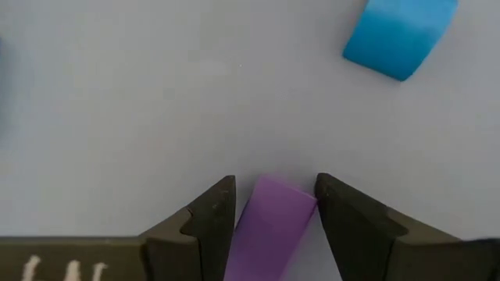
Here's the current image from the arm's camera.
[request] Would pulling the purple bar toward the blue block at (400, 30) mean dragging it to the right in the image?
[reply] Yes.
[request] Suppose the purple bar leans over sideways onto the blue block at (400, 30). Which side of the purple bar should be propped, left or right, camera's view?
[reply] Right.
